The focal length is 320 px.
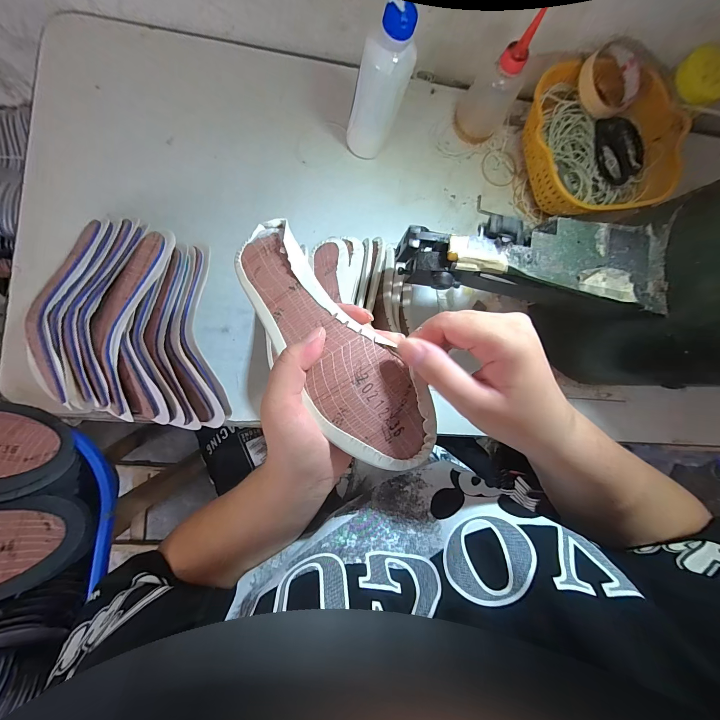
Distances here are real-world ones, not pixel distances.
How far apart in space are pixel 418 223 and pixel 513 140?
7.58 inches

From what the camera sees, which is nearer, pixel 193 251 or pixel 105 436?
pixel 193 251

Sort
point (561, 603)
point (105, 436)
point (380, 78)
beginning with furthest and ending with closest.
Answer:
point (105, 436)
point (380, 78)
point (561, 603)

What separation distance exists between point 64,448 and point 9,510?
75 millimetres

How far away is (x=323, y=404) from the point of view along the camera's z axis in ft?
0.697

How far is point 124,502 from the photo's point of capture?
0.671 m

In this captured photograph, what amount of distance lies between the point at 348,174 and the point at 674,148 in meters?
0.439

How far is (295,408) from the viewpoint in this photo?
0.654ft

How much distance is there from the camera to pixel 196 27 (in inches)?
16.68

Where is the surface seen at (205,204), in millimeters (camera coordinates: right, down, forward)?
(-204, -205, 430)

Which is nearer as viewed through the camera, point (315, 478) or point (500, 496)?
point (315, 478)

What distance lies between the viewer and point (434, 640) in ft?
0.612

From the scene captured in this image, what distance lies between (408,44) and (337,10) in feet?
0.551

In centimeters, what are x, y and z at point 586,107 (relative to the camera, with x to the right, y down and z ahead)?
(30.1, -33.6, 43.1)

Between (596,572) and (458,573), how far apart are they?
77mm

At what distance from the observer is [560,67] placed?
41.9cm

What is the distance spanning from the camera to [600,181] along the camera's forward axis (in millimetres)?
455

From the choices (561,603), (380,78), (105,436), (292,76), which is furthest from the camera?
(105,436)

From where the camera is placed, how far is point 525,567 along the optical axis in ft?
0.629

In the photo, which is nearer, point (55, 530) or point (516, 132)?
point (55, 530)

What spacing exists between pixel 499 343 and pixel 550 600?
5.62 inches

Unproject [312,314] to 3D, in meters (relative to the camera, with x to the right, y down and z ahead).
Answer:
(-0.034, -0.032, 0.228)

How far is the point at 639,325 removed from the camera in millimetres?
425
